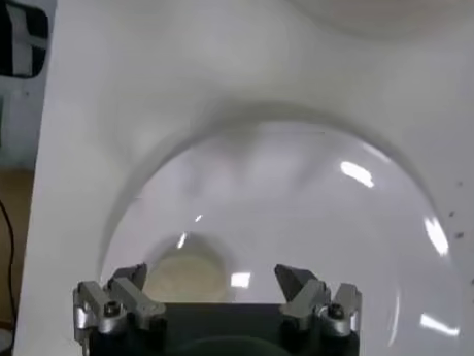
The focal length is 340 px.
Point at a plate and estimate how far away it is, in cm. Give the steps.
Position in the image: (280, 193)
Edges: (151, 177), (460, 296)
Apparent size = √((460 - 151)² + (296 - 177)²) = 331 px
Physical size ≈ 30.8 cm
Depth = focal length × physical size / apparent size = 340 × 30.8 / 331 = 31.6 cm
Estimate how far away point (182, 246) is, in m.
0.30
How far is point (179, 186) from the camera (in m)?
0.29
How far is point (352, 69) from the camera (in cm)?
31.9
